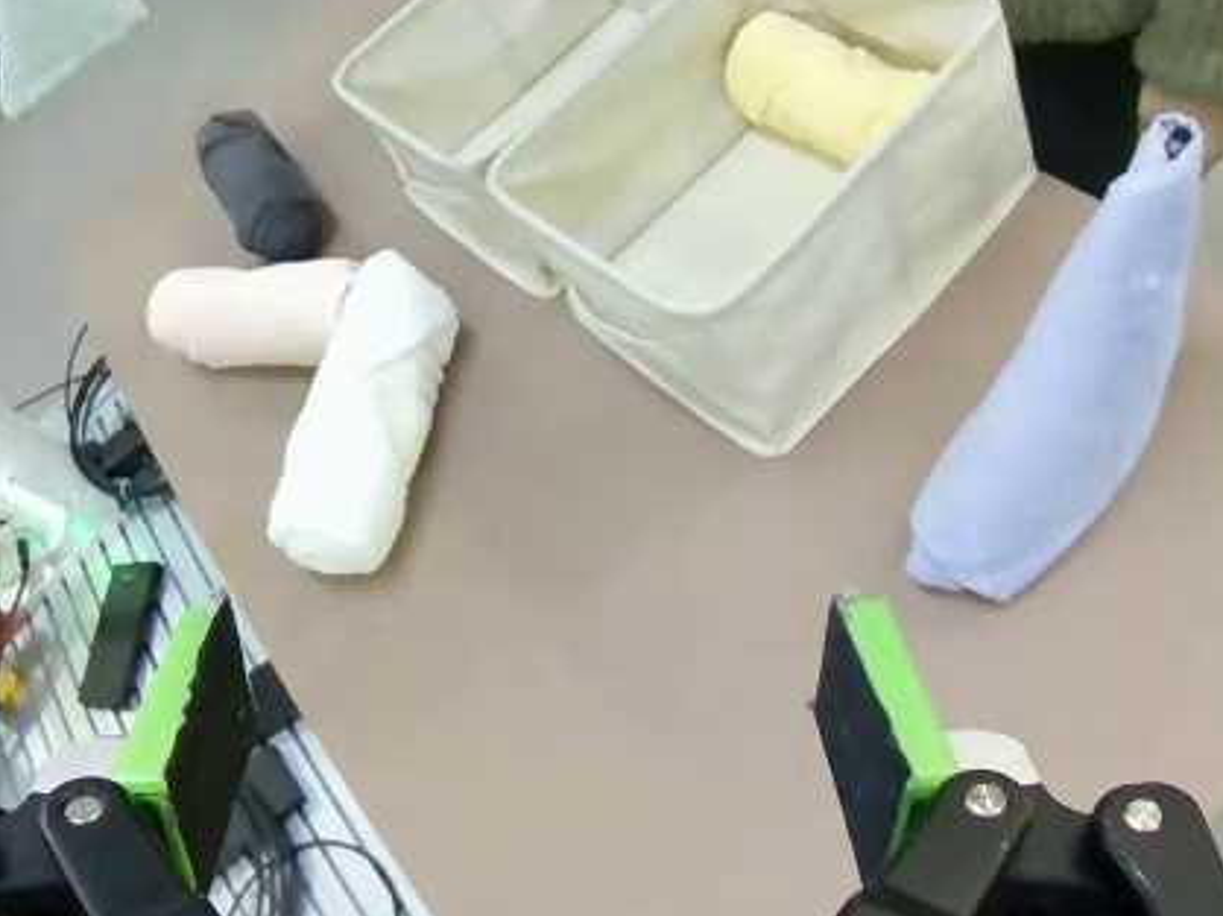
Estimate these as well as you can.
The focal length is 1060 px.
Which is nearer the right edge of the frame, the yellow roll at (806, 86) or the white roll at (355, 443)?
=> the yellow roll
If the column index for the yellow roll at (806, 86) were accidentally copied from the white roll at (355, 443), would it be too large or too small, with columns numbered left to right?
=> too small
In OpenGL-style texture coordinates with v = 0 at the bottom of the image, which has the greater v, the white roll at (355, 443) or the yellow roll at (806, 86)?
=> the yellow roll
Should someone behind the camera, looking the same way, grab the blue towel at (1045, 452) with their right or left hand if they want to reach across their body?
=> left
